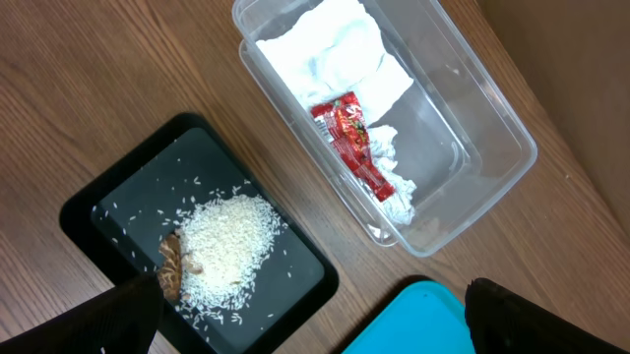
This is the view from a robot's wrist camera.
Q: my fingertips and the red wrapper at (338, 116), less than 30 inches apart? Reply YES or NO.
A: YES.
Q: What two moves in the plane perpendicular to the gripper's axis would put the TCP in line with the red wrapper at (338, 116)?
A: Right by 1.0 inches / down by 1.1 inches.
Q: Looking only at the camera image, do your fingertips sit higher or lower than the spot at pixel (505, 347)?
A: Higher.
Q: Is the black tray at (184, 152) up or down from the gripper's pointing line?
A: Down.
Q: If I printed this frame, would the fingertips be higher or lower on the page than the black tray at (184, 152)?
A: Lower.
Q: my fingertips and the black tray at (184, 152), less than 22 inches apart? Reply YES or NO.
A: YES.
